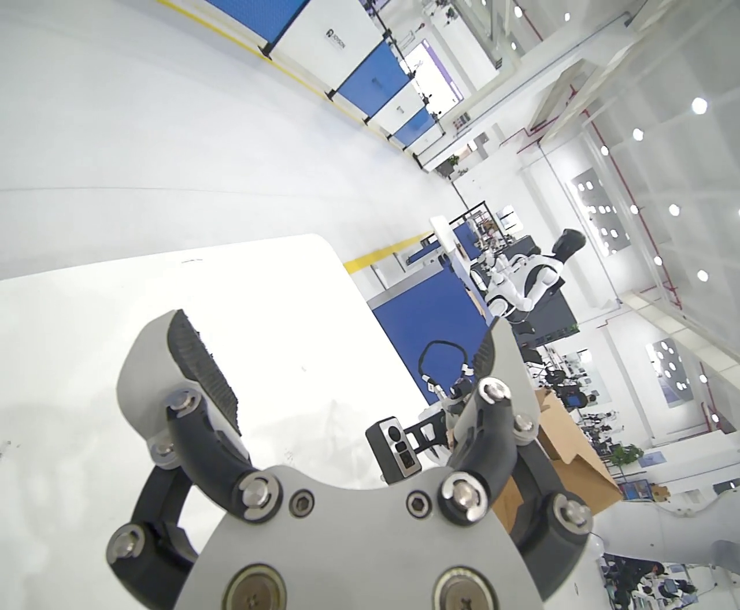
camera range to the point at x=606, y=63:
137.7 inches
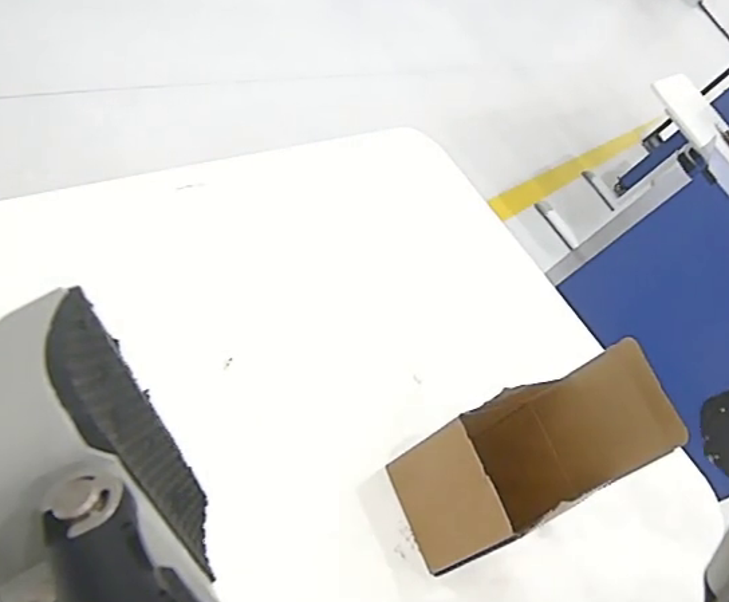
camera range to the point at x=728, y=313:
45.4 inches
